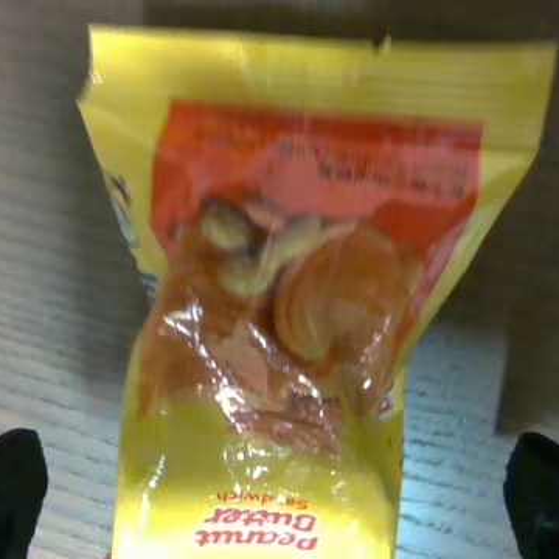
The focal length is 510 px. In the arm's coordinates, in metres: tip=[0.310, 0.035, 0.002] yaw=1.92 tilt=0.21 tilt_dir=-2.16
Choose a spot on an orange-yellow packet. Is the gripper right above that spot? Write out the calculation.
Orange-yellow packet: at (317, 160)
Spot straight below the gripper: (266, 458)
Gap right in the picture ~ 0.008 m
Gap up in the picture ~ 0.055 m
Picture right, in the arm's axes = (cos(yaw), sin(yaw)) = (cos(1.92), sin(1.92)) = (-0.342, 0.940)
Picture up, in the arm's axes = (-sin(yaw), cos(yaw)) = (-0.940, -0.342)
Move = gap right * picture right + gap up * picture up = 0.008 * (-0.342, 0.940) + 0.055 * (-0.940, -0.342) = (-0.054, -0.011) m
New position = tip + move = (0.310, 0.035) + (-0.054, -0.011) = (0.256, 0.024) m
Distance to move = sqrt((-0.054)**2 + (-0.011)**2) = 0.055 m
Lined up (within 0.02 m)? 0.055 >= 0.02, so no
